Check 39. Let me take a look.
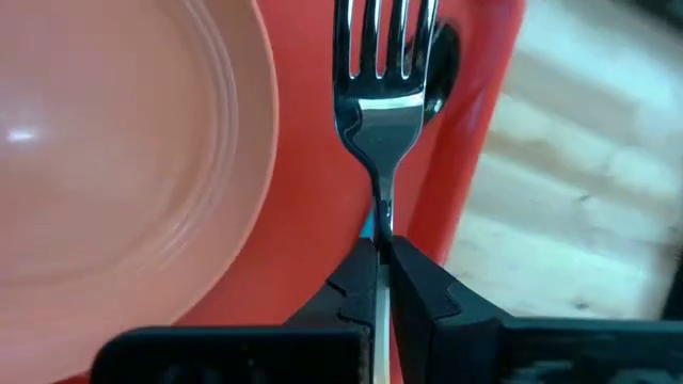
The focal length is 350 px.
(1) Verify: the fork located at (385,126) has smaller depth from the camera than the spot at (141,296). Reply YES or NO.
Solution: YES
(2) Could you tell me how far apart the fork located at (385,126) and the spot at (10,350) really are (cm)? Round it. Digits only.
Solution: 20
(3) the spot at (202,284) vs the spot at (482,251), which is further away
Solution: spot at (482,251)
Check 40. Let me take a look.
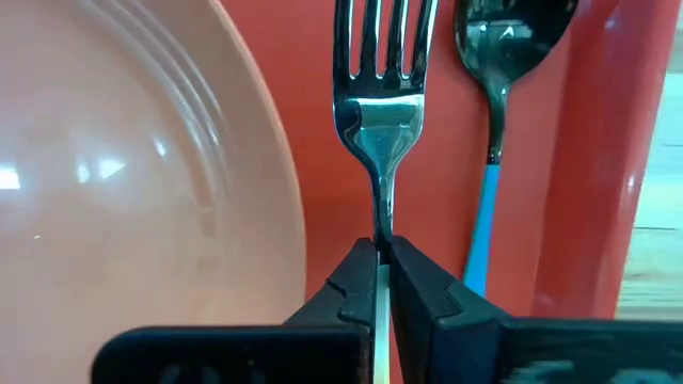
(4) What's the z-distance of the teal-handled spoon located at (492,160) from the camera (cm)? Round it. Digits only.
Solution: 14
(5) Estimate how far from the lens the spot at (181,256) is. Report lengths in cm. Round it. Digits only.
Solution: 15
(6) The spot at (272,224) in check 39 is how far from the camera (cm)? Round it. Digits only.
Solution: 21
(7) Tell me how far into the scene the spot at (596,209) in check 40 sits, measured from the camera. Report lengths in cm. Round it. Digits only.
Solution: 13
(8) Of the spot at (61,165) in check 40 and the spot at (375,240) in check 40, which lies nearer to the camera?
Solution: spot at (375,240) in check 40
